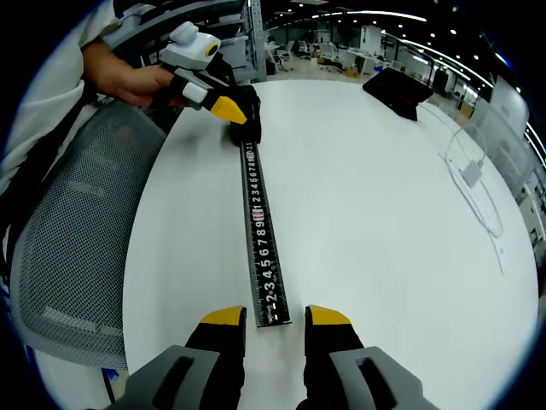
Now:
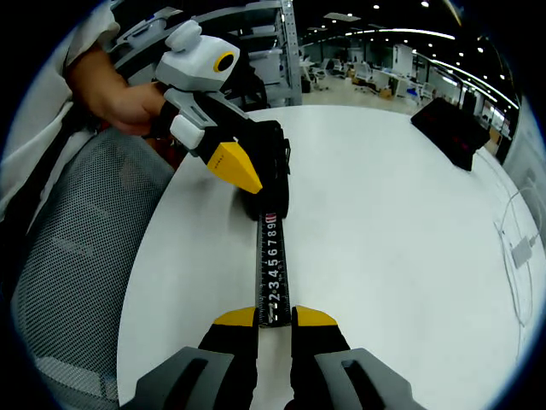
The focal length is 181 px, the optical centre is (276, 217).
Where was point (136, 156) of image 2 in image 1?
[136, 124]
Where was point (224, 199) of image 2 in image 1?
[216, 140]
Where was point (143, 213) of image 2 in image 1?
[144, 167]
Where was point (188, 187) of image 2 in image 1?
[182, 141]
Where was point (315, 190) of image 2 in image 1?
[281, 128]
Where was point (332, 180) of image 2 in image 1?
[292, 123]
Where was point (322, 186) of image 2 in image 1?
[286, 126]
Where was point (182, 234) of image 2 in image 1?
[185, 165]
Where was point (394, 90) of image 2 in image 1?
[360, 68]
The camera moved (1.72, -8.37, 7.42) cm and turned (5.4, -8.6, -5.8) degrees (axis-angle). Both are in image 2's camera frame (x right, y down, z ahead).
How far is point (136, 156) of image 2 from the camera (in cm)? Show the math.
Same point in image 1: (136, 124)
Lens distortion: too large to triangulate
Estimated depth ≈ 22.8 cm
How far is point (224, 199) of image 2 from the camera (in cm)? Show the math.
Same point in image 1: (216, 140)
Lens distortion: too large to triangulate
Estimated depth ≈ 20.8 cm
